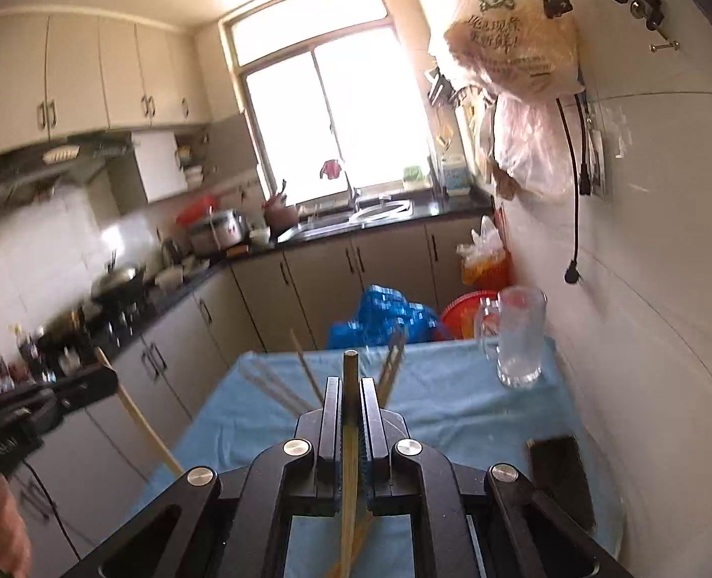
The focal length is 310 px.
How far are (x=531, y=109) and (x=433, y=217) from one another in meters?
0.903

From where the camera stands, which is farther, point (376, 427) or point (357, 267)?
point (357, 267)

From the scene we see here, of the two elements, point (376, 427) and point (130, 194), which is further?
point (130, 194)

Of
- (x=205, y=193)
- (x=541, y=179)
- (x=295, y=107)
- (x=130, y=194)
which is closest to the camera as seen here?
(x=541, y=179)

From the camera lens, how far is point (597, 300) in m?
0.480

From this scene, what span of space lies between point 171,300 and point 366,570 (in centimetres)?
134.5

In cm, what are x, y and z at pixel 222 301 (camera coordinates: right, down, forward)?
(-72.6, 6.3, 157.7)

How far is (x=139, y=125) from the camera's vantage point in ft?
3.895

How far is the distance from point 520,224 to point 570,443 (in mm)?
820

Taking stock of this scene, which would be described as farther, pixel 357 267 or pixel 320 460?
pixel 357 267

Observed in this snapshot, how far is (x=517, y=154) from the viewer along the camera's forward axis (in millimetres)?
537

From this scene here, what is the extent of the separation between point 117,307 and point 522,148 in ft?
5.287

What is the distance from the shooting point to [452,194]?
1709mm

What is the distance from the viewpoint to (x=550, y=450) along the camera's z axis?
0.317 m

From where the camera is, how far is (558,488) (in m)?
0.260

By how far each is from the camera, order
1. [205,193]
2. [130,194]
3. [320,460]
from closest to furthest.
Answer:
[320,460]
[130,194]
[205,193]

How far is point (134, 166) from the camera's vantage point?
1.279 m

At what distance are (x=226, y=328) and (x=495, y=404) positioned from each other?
1.475 m

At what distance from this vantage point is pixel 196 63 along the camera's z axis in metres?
1.596

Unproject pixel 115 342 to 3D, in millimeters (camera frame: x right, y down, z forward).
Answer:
(-946, 196, 934)

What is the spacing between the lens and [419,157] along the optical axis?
184.1 cm

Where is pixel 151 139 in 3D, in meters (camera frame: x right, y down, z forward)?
(-1.176, -0.901, 1.361)

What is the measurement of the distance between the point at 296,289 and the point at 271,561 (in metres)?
1.666
